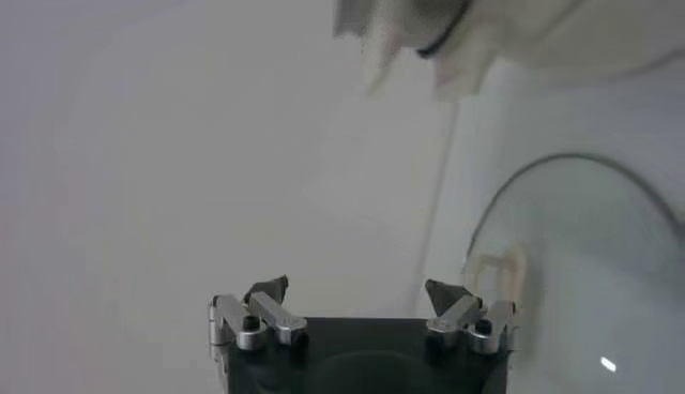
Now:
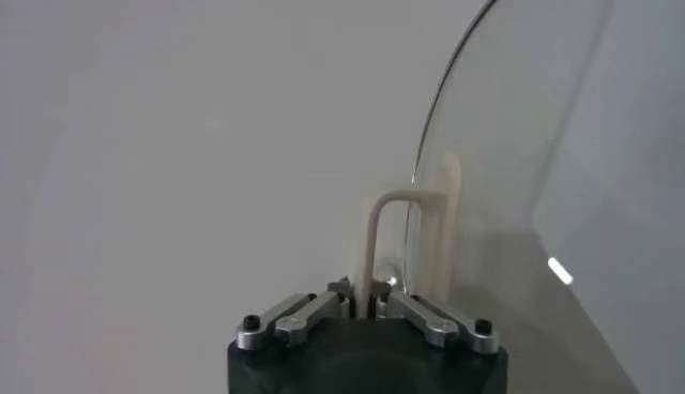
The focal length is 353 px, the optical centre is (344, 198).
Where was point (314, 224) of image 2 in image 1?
[193, 346]
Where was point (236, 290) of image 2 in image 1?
out of view
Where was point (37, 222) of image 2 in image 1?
out of view
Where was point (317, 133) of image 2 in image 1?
[207, 254]
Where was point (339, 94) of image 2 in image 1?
[230, 222]
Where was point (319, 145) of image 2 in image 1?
[207, 265]
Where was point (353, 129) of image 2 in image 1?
[240, 253]
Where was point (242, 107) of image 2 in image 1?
[140, 225]
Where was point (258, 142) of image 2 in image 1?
[149, 258]
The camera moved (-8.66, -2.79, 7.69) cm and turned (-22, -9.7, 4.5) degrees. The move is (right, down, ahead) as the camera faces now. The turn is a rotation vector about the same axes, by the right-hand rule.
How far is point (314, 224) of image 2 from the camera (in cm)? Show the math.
In image 1: (193, 346)
Lens distortion: small
Corrected for the turn = (193, 346) rotated by (22, 9.7, -4.5) degrees = (274, 206)
Disparity in x = 274 − 314 = -40 px
Pixels from centre = 274 − 344 = -70 px
Depth = (focal length × move right − pixels from centre × move ahead) ÷ disparity = (353 × (-8.66) − (-70) × 7.69) ÷ (-40) = (-3056.98 − (-538.3)) ÷ (-40) = -2518.68 ÷ (-40) = 63.0 cm
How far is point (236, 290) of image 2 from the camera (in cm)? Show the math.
In image 1: out of view, so can't triangulate
Estimated depth ≈ 68.6 cm
